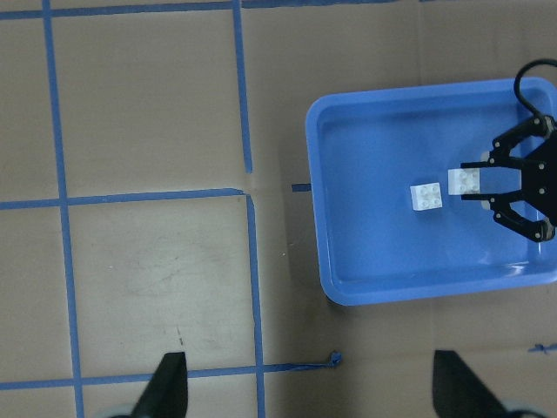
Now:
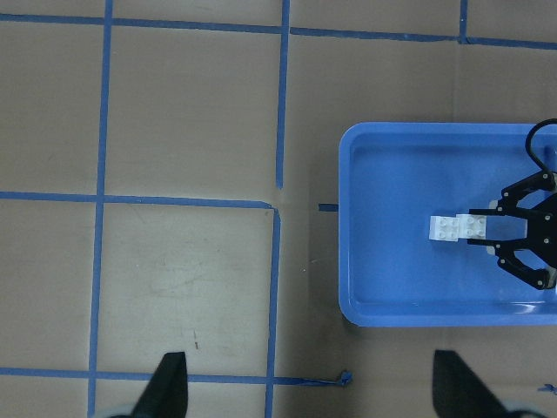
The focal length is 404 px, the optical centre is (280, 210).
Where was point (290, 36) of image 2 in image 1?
[242, 10]
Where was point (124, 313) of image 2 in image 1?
[103, 317]
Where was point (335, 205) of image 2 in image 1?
[308, 185]
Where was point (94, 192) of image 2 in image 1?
[56, 196]
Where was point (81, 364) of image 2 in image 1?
[65, 372]
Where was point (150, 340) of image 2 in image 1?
[132, 341]
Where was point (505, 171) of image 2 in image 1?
[480, 131]
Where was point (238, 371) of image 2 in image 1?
[226, 363]
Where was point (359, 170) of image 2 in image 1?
[330, 145]
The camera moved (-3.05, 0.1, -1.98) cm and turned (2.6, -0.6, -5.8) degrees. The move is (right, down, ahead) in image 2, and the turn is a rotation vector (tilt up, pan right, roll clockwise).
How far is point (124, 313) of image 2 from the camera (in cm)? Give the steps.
Match in image 1: (103, 317)
Lens distortion: small
Corrected for the turn = (103, 317) rotated by (-2.6, 0.6, 5.8) degrees = (95, 318)
Shift in x = 95 − 124 = -29 px
Pixels from centre = 95 − 280 = -185 px
Depth = (focal length × move right − pixels from centre × move ahead) / shift = (404 × (-3.05) − (-185) × (-1.98)) / (-29) = (-1232.2 − 366.3) / (-29) = -1598.5 / (-29) = 55.1 cm
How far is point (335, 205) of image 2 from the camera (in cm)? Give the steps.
Match in image 1: (308, 185)
Lens distortion: small
Corrected for the turn = (308, 185) rotated by (-2.6, 0.6, 5.8) degrees = (314, 206)
Shift in x = 314 − 335 = -21 px
Pixels from centre = 314 − 280 = 34 px
Depth = (focal length × move right − pixels from centre × move ahead) / shift = (404 × (-3.05) − 34 × (-1.98)) / (-21) = (-1232.2 − (-67.32)) / (-21) = -1164.88 / (-21) = 55.5 cm
